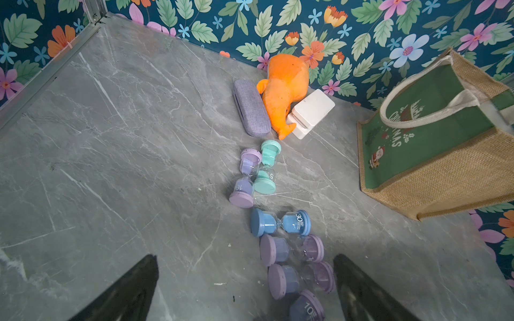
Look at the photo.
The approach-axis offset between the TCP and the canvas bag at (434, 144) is 24.4 cm.
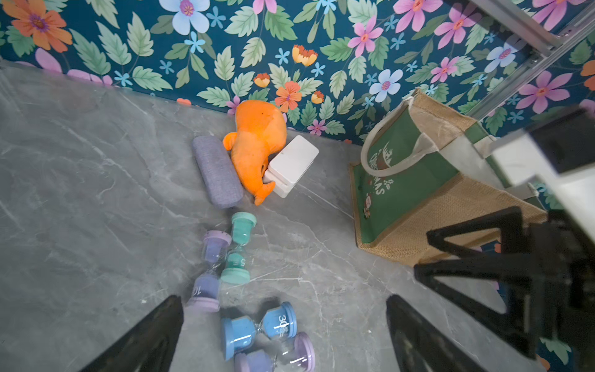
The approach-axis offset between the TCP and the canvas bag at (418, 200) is 23.9 cm.
